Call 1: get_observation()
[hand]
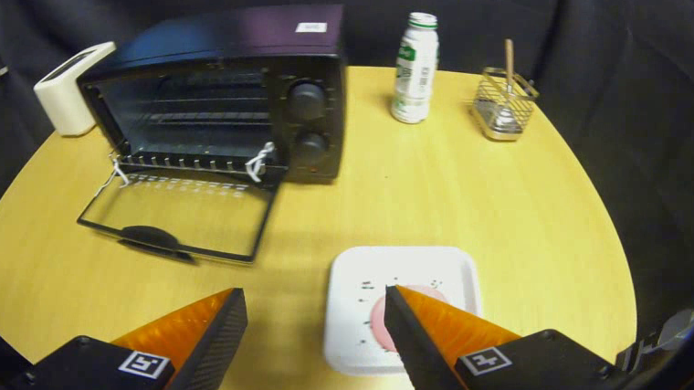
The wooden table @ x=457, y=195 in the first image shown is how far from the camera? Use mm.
385 millimeters
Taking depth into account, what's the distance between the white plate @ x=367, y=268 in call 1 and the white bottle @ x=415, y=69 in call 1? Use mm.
327 millimeters
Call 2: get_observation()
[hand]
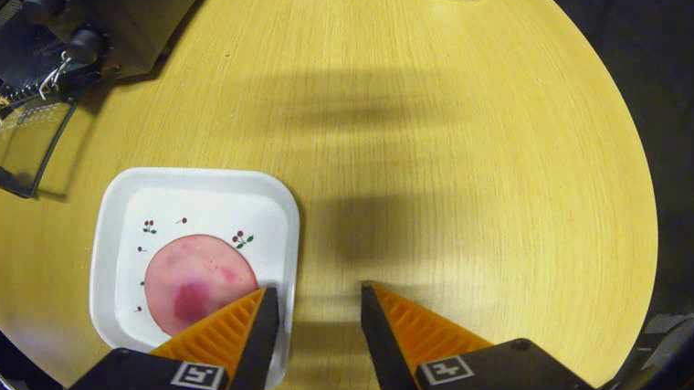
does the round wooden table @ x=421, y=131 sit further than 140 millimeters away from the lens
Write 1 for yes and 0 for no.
1
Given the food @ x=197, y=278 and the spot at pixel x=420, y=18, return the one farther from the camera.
the spot at pixel x=420, y=18
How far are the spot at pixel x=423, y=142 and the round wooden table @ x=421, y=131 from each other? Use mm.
9 millimeters
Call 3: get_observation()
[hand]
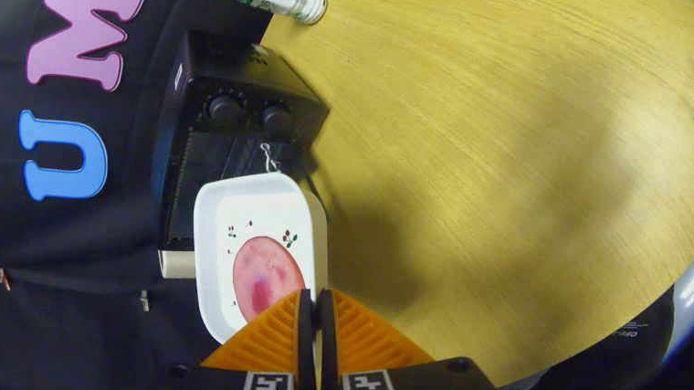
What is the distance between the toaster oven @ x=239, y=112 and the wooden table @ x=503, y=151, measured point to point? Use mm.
263 millimeters
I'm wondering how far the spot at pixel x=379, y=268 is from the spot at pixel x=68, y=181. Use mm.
922 millimeters
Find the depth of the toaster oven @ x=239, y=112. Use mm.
295 millimeters
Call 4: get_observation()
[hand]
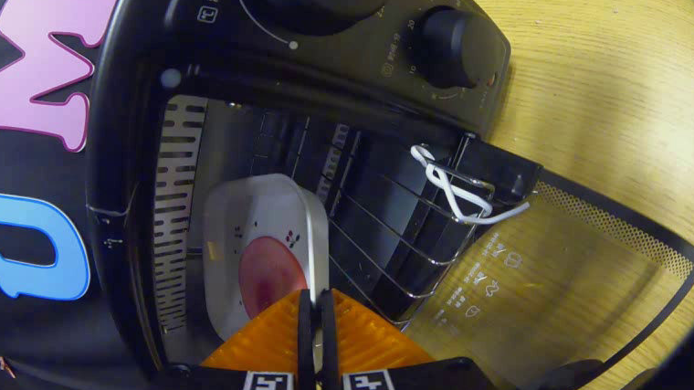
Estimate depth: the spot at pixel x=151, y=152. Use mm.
69 millimeters
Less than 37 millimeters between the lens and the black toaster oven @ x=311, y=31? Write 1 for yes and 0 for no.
0
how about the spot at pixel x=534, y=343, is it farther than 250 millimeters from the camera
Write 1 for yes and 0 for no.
0
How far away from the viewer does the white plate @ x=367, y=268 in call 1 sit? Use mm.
309 millimeters
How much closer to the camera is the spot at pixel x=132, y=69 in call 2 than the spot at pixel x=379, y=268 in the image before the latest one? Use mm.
123 millimeters
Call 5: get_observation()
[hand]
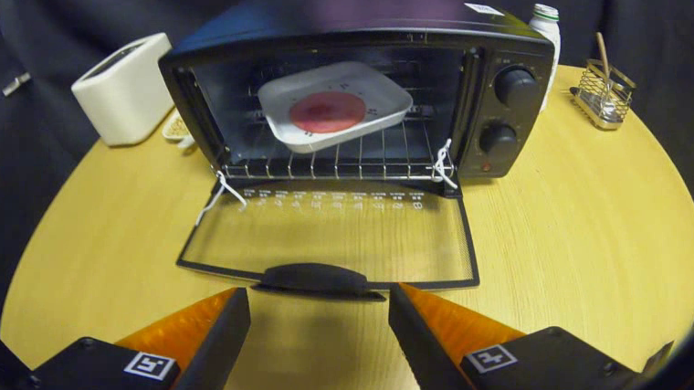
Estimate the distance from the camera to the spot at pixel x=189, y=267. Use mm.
266 millimeters
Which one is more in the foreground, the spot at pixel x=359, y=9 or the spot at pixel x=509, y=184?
the spot at pixel x=359, y=9
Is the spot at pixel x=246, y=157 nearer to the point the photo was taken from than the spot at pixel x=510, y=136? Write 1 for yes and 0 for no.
0
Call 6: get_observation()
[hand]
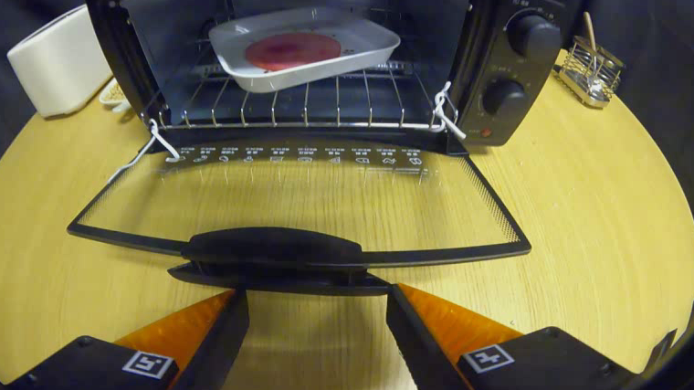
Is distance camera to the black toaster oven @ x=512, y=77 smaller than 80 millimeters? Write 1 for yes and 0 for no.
0
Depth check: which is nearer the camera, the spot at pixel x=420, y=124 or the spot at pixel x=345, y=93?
the spot at pixel x=420, y=124
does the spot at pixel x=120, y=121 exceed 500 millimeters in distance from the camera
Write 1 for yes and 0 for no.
0
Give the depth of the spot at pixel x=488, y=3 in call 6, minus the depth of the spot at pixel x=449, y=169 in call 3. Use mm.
-129 millimeters
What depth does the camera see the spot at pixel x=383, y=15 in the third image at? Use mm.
317 millimeters
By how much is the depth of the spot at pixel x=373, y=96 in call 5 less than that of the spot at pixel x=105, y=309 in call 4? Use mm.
201 millimeters
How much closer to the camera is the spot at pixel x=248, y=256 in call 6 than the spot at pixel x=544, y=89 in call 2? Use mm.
63 millimeters
